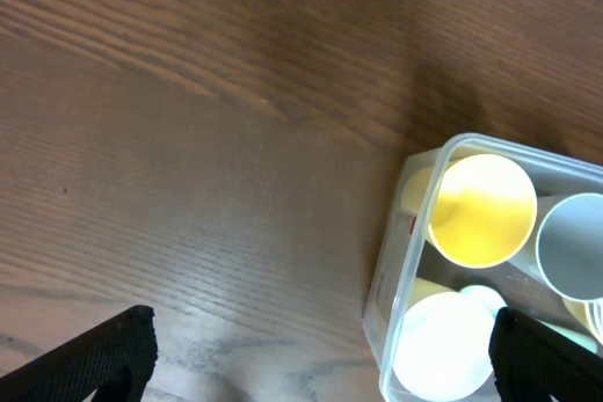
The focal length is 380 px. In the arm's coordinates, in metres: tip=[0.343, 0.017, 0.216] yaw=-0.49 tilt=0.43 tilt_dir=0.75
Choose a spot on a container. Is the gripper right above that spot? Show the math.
Container: pixel (561, 175)
Going straight down, the gripper lands at: (277, 220)
Error right in the image ≈ 0.190 m
Error up in the image ≈ 0.040 m
Image right, in the arm's axes = (cos(yaw), sin(yaw)) = (cos(-0.49), sin(-0.49)) = (0.882, -0.471)
Image up, in the arm's axes = (-sin(yaw), cos(yaw)) = (0.471, 0.882)
Move = error right · image right + error up · image up = 0.190 · (0.882, -0.471) + 0.040 · (0.471, 0.882) = (0.186, -0.054) m
Goal = tip + move = (0.343, 0.017) + (0.186, -0.054) = (0.529, -0.037) m
Distance to move = √(0.186² + (-0.054)²) = 0.194 m
Lined up (within 0.02 m)? 0.194 ≥ 0.02, so no
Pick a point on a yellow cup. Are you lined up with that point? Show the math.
Yellow cup: pixel (481, 226)
Going straight down, the gripper lands at: (277, 220)
Error right in the image ≈ 0.152 m
Error up in the image ≈ 0.000 m
Image right, in the arm's axes = (cos(yaw), sin(yaw)) = (cos(-0.49), sin(-0.49)) = (0.882, -0.471)
Image up, in the arm's axes = (-sin(yaw), cos(yaw)) = (0.471, 0.882)
Move = error right · image right + error up · image up = 0.152 · (0.882, -0.471) + 0.000 · (0.471, 0.882) = (0.134, -0.072) m
Goal = tip + move = (0.343, 0.017) + (0.134, -0.072) = (0.477, -0.055) m
Distance to move = √(0.134² + (-0.072)²) = 0.152 m
Lined up (within 0.02 m)? 0.152 ≥ 0.02, so no
